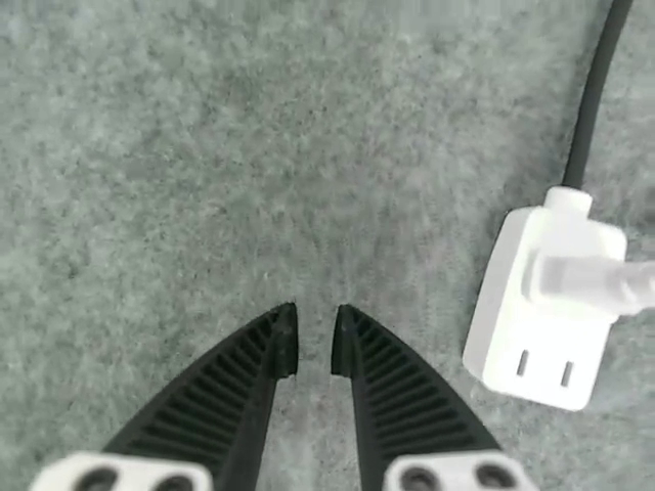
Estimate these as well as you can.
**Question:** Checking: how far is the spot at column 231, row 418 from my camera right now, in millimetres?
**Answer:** Around 89 mm

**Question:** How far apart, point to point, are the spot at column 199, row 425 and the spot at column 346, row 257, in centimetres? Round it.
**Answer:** Around 7 cm

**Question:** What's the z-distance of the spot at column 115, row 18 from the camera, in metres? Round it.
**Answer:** Around 0.14 m

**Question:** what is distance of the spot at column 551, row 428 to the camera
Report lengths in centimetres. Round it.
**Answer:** Around 14 cm

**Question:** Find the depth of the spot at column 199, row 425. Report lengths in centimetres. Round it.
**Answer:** Around 9 cm

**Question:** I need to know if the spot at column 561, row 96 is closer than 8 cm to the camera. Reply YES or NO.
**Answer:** NO

